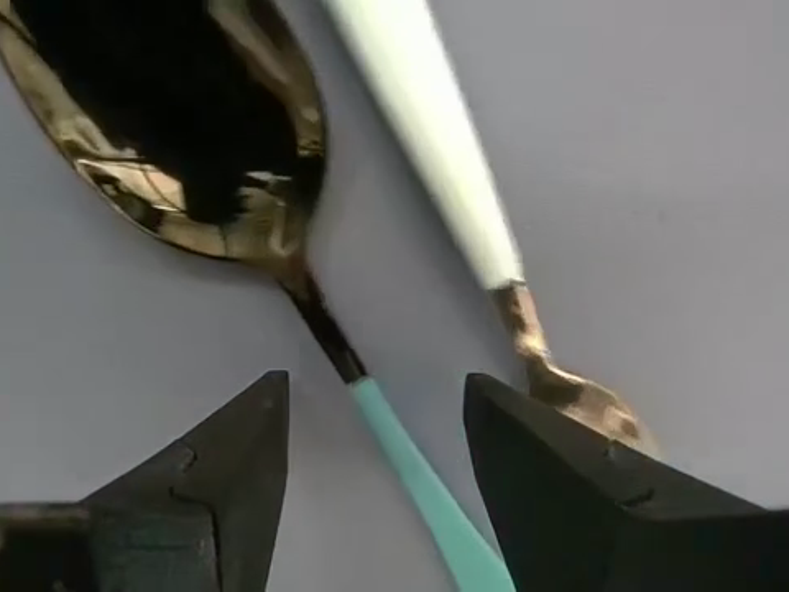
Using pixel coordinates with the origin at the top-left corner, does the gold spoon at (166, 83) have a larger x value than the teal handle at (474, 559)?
No.
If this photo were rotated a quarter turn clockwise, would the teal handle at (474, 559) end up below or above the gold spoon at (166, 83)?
Below.
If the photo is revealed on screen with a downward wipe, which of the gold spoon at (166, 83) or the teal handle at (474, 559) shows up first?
The gold spoon.
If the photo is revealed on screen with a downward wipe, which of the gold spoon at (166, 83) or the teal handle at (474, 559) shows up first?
The gold spoon.
